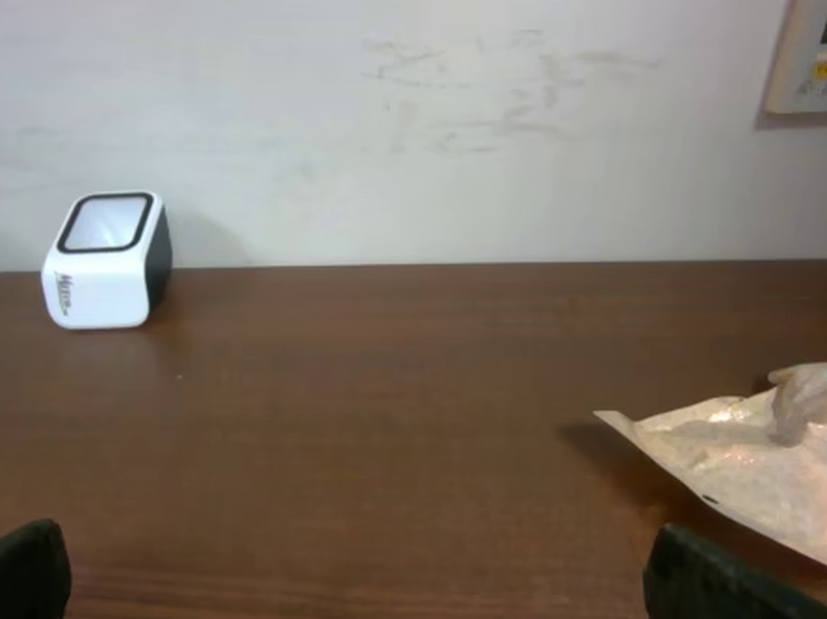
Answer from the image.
[request] Checking alignment with the beige bag near 816,458: does the arm go left or right?
[reply] right
[request] Project the fingertip-to-beige bag near 816,458 vector onto the approach axis: how long is it?
[reply] around 17.5 centimeters
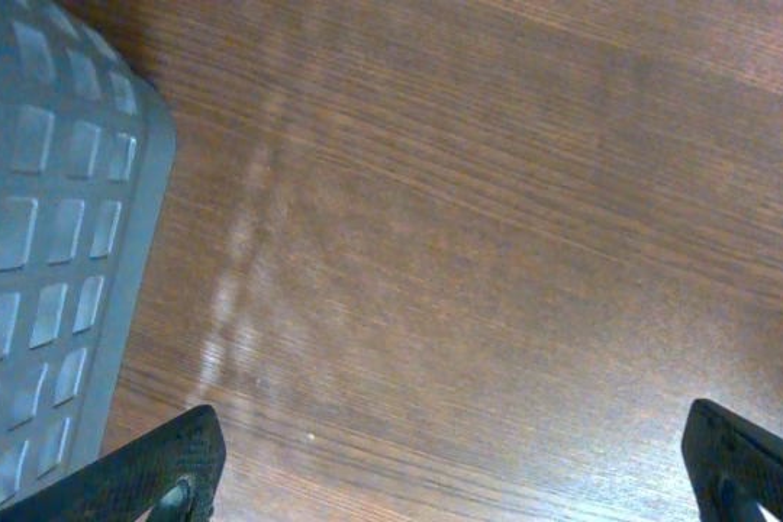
[request] Checking alignment with the grey perforated plastic basket near 83,131: does the arm go left or right?
[reply] left
[request] Project the fingertip-to-grey perforated plastic basket near 83,131 vector onto the approach axis: how long is it?
[reply] around 11.7 centimeters
